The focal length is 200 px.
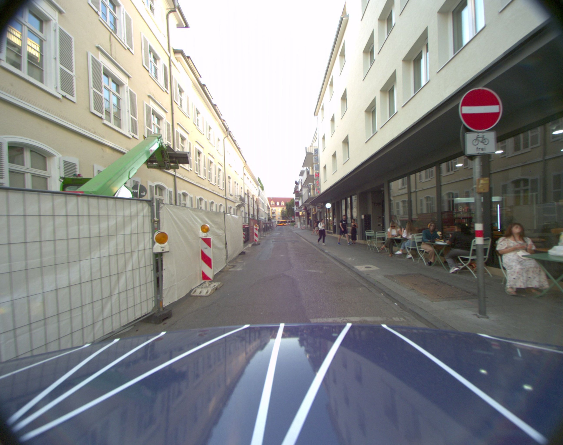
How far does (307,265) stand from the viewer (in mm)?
7616

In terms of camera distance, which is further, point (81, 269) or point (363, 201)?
point (363, 201)

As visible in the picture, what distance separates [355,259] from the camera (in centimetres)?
795

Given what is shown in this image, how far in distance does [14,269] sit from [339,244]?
11964 millimetres

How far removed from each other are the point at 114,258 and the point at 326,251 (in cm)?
915

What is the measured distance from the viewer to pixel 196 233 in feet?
15.2

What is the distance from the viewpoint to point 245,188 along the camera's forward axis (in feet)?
127

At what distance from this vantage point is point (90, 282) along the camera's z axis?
242 cm

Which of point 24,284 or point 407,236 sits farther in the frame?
point 407,236

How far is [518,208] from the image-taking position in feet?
30.8

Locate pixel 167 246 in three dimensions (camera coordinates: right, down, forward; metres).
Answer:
(-2.06, 0.39, 3.54)

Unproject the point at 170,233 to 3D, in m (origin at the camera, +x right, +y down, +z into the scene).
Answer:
(-2.07, 0.17, 3.63)

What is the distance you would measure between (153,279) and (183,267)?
0.82 meters

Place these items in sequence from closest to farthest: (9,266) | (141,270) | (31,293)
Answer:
(9,266) < (31,293) < (141,270)

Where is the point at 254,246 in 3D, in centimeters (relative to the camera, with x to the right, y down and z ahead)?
(-208, 159, 1453)

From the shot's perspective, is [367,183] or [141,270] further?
[367,183]

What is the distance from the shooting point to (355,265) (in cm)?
693

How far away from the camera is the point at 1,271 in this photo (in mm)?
1788

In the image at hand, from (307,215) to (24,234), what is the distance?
3976 cm

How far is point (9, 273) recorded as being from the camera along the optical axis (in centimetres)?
183

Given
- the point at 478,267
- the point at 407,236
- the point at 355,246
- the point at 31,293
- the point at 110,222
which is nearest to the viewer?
the point at 31,293

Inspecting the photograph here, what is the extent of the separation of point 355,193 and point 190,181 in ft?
39.1

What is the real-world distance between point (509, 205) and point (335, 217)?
10.2 metres
